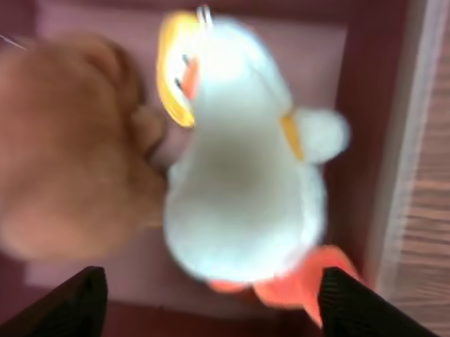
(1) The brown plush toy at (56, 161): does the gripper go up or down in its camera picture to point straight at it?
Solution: up
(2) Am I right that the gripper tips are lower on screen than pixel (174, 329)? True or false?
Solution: False
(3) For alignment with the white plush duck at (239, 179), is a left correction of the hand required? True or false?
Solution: False
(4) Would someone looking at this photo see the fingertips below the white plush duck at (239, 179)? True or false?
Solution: True
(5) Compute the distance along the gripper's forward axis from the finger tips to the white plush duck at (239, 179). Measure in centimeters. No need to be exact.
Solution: 5
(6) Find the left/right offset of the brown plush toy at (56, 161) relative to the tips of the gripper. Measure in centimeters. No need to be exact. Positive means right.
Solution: -6
